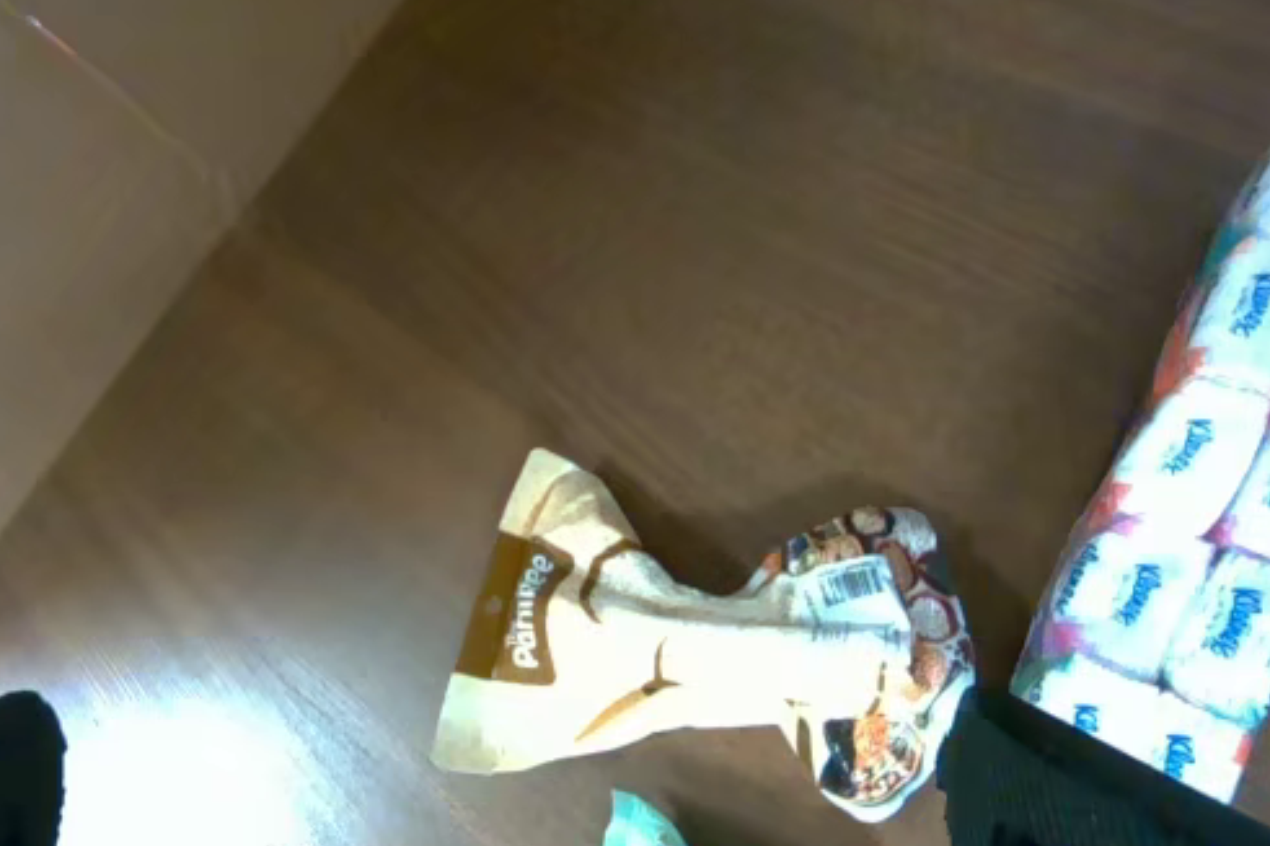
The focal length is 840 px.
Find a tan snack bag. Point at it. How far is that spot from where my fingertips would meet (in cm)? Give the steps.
Where the fingertips would meet: at (525, 739), depth: about 9.5 cm
Tan snack bag: at (611, 658), depth: about 36.0 cm
Forward = object depth - fingertip depth = 36.0 - 9.5 = 26.5 cm
Right of the fingertips: about 3.4 cm
Down from the fingertips: about 5.9 cm
Straight-line distance = sqrt(forward^2 + right^2 + down^2) = sqrt(26.5^2 + 3.4^2 + 5.9^2) = 27.4 cm
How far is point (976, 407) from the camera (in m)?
0.374
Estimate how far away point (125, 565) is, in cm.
52.4
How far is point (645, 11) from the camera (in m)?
0.507
